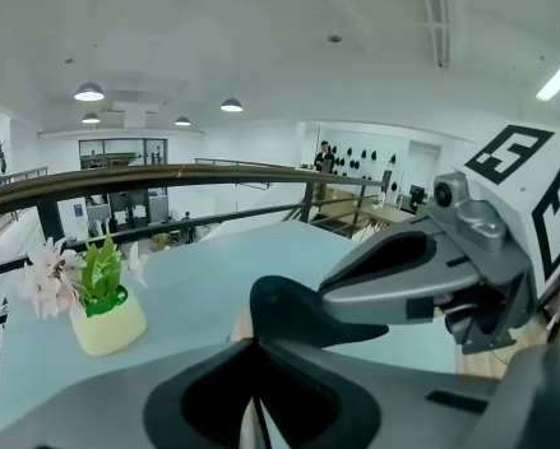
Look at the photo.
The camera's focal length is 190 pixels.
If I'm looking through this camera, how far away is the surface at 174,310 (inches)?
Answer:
12 in
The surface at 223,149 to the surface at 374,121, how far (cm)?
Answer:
443 cm
